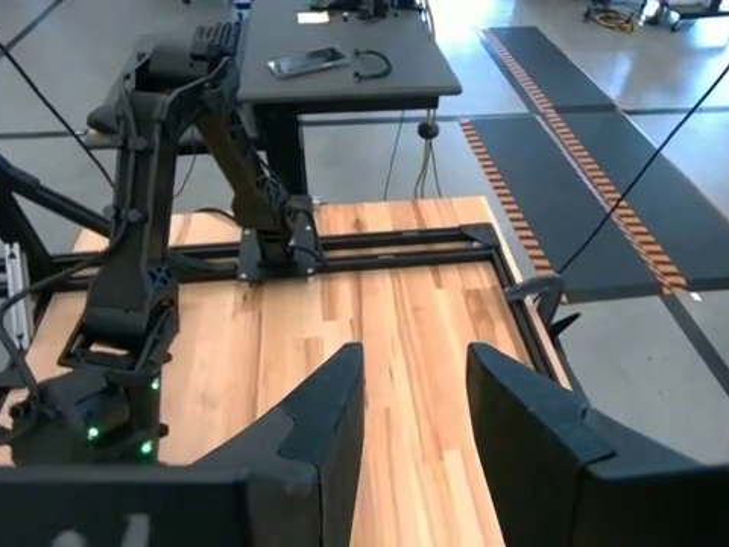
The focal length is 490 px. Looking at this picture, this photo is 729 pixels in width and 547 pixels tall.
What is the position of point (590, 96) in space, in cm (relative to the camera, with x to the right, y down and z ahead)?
(155.8, -122.1, 336.4)

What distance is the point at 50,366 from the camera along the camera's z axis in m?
0.70

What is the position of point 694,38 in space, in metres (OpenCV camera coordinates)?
(2.851, -2.024, 4.175)

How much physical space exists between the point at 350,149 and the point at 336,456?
9.221 feet

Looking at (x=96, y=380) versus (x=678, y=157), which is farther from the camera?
(x=678, y=157)

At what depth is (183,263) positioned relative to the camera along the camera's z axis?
31.44 inches

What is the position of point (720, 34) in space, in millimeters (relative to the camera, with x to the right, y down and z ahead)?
(3144, -2111, 4266)

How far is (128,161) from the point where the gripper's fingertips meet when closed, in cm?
41.8

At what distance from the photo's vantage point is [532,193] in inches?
100.00

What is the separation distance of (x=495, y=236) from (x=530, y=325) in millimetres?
201

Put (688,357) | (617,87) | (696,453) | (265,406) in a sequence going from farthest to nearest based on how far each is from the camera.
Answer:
(617,87) > (688,357) > (696,453) > (265,406)

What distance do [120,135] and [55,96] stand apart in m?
3.40

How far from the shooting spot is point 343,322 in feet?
2.50

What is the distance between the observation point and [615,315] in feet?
6.42

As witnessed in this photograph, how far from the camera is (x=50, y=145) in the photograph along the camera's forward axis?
2.74 m

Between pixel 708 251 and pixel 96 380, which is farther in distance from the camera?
pixel 708 251

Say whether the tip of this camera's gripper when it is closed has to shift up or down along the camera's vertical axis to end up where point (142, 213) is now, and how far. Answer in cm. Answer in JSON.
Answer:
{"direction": "up", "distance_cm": 7.3}

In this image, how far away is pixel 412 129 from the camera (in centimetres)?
294.1

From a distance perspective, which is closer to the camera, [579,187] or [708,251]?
[708,251]

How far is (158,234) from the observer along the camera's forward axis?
45.4 centimetres

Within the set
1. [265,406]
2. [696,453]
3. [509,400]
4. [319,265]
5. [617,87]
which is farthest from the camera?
[617,87]

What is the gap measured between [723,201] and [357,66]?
2402mm

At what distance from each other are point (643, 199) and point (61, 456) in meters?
2.77

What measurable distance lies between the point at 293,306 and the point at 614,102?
10.901 feet

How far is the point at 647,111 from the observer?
3.23m

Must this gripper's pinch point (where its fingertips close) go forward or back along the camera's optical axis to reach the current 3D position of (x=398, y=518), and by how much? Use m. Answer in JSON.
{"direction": "forward", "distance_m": 0.453}

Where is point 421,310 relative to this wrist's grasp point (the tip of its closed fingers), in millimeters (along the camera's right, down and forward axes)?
(78, 40, 674)
